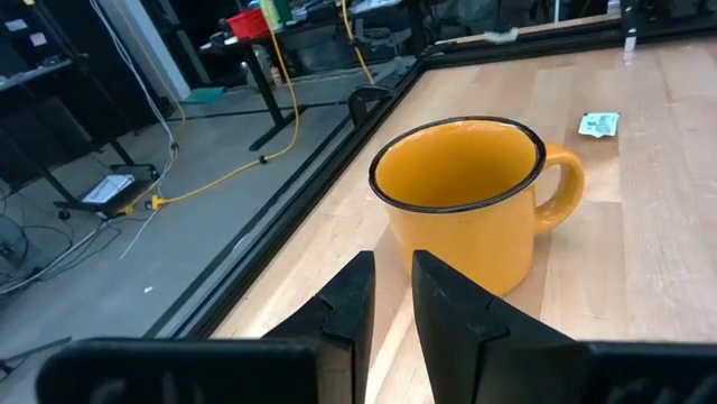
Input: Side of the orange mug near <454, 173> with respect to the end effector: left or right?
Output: Right
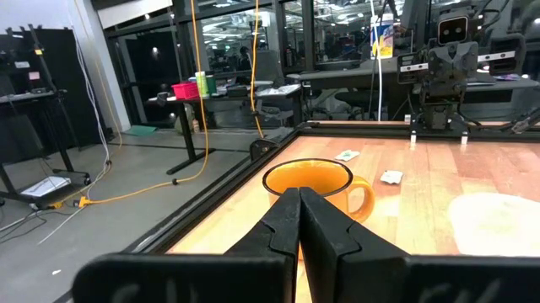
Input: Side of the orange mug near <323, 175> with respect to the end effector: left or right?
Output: Right
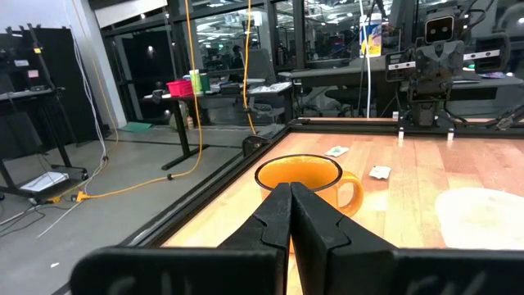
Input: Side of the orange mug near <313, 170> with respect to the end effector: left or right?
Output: Right
